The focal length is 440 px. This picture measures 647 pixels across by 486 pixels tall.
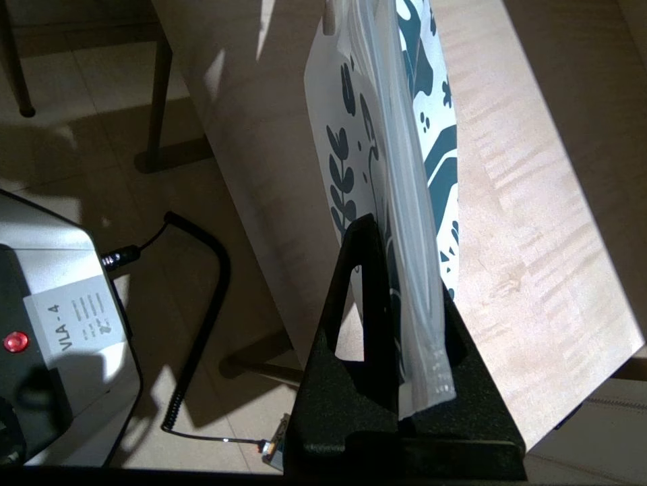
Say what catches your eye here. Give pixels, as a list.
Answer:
- printed bag (342, 156)
- coiled cable (224, 271)

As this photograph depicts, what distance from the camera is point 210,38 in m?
0.23

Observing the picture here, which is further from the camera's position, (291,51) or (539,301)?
(539,301)

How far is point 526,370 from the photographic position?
0.819ft

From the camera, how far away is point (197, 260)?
3.102ft

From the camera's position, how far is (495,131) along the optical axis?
0.909ft

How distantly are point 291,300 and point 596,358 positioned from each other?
207 mm

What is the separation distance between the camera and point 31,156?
88.5 centimetres

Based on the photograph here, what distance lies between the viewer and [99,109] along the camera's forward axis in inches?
37.38

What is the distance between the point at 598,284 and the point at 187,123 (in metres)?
0.92

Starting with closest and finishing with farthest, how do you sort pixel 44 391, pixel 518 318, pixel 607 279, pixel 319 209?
pixel 319 209 → pixel 518 318 → pixel 607 279 → pixel 44 391

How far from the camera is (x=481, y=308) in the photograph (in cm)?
24.5

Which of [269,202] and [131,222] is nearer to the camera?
[269,202]

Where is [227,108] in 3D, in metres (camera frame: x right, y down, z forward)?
(-0.051, -0.071, 0.231)

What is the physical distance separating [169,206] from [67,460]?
51.3 cm

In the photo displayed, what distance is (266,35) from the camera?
22.5cm

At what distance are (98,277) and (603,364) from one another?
643 mm

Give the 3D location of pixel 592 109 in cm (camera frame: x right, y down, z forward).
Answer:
(20.9, -10.4, 32.5)
